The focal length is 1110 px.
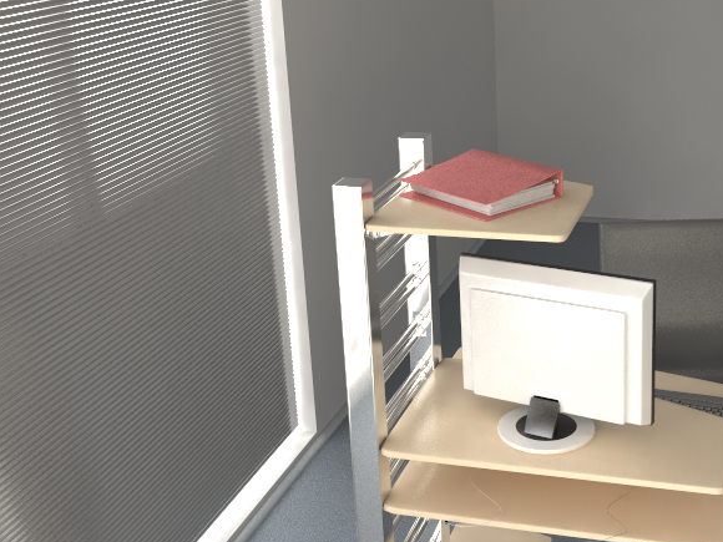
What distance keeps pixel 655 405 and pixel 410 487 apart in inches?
26.4

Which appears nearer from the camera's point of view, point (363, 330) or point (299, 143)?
point (363, 330)

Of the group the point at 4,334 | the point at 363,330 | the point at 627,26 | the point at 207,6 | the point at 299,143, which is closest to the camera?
the point at 363,330

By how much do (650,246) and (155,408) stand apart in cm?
173

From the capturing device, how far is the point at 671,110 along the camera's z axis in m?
6.70

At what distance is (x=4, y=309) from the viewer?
2881 millimetres

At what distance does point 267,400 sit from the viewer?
435cm

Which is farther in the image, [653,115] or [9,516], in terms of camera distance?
[653,115]

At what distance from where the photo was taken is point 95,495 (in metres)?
3.33

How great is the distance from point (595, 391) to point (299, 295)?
196cm

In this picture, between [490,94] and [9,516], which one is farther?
[490,94]

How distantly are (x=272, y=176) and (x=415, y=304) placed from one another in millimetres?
1291

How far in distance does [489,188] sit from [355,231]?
0.33 meters

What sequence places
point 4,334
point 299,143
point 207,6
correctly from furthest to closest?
1. point 299,143
2. point 207,6
3. point 4,334

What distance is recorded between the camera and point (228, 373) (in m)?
4.04

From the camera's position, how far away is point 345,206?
2577 millimetres

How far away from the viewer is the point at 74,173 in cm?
310

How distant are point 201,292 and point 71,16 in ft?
3.65

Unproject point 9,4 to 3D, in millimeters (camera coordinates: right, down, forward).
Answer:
(-867, -661, 2790)

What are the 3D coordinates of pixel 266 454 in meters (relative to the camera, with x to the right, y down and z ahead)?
(-0.36, 0.70, 4.37)

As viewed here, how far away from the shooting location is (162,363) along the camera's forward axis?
11.8 ft

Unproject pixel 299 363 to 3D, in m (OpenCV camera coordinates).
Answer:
(-0.25, 0.37, 4.56)

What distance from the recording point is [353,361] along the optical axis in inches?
107
